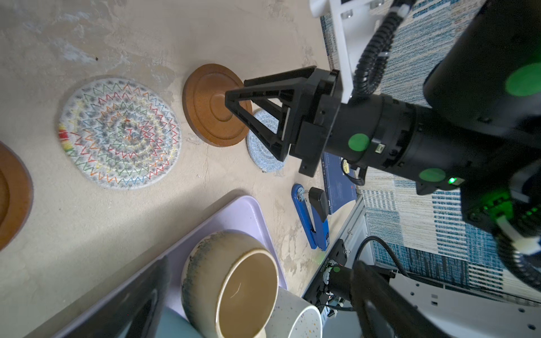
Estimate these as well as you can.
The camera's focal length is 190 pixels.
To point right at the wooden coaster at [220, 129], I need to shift 2.2 inches left and 0.4 inches up.
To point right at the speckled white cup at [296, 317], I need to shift 1.6 inches right and 6.6 inches down.
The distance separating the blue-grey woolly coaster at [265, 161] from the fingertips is 9.4 inches.
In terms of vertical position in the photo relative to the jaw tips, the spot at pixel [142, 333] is further down.
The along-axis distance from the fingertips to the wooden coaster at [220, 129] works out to 7.6 inches.
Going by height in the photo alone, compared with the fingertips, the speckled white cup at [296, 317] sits lower.
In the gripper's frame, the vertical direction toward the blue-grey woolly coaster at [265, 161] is down.
